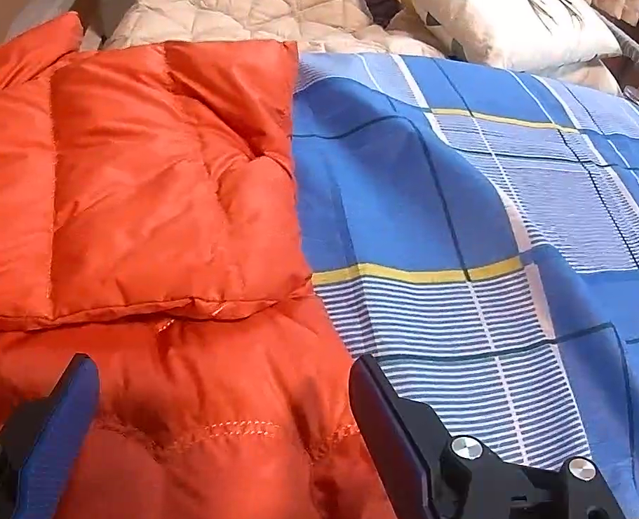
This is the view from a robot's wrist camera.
Input: Please determine how far apart the surface at 50,32 and the surface at 32,344 are.
a) 69 mm
b) 135 mm
c) 263 mm
Output: c)
Input: Tell which is farther away: the surface at 50,32 or the surface at 32,344.
a) the surface at 50,32
b) the surface at 32,344
Output: a)
Input: I need to know: is the surface at 132,448 nearer the camera than the surface at 340,153 is?
a) Yes
b) No
Output: a)
Input: How far off is the surface at 0,454 from the surface at 414,482?
a) 78 mm
b) 40 mm
c) 20 mm
d) 153 mm
Output: a)
